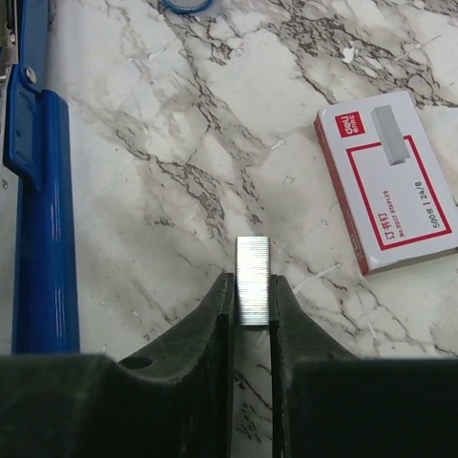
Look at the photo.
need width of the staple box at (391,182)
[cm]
To fit around the staple box at (391,182), the fingers should spread 4.1 cm.

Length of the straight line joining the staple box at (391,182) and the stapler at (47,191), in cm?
The 3D distance between the staple box at (391,182) and the stapler at (47,191) comes to 13.1 cm.

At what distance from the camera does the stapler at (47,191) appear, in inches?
The stapler at (47,191) sits 6.2 in from the camera.

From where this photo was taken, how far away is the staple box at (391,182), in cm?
The staple box at (391,182) sits 15.6 cm from the camera.

